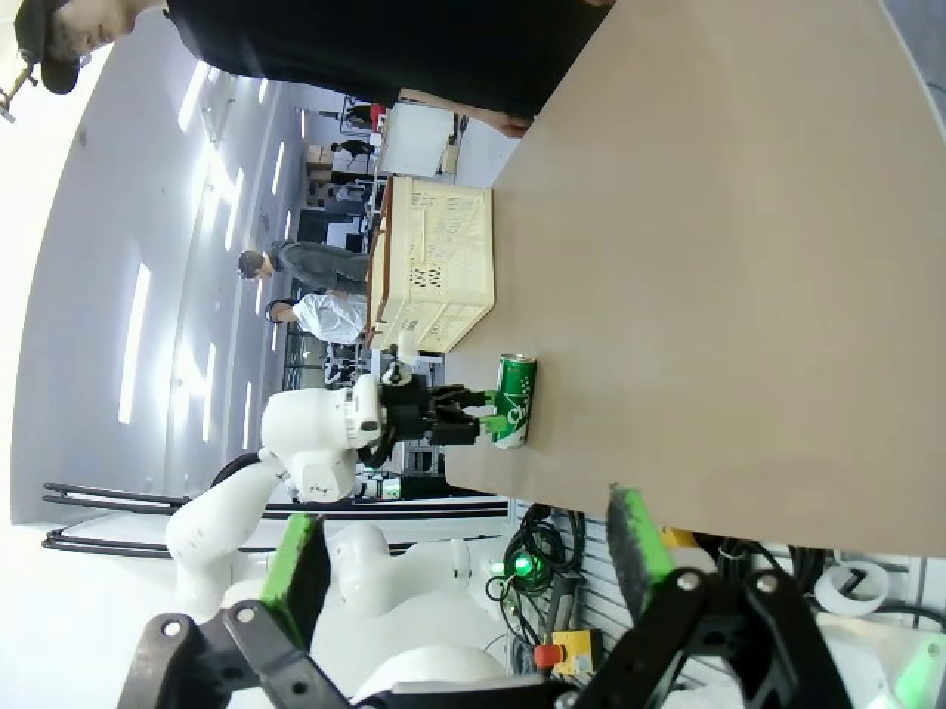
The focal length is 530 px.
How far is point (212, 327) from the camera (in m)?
4.997
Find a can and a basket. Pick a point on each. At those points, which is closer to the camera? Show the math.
Can: pixel (518, 368), depth ≈ 76.2 cm
Basket: pixel (432, 291), depth ≈ 93.1 cm
Comparison: 76.2 < 93.1
Closer: can
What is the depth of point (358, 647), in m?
1.741
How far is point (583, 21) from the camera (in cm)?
72.6
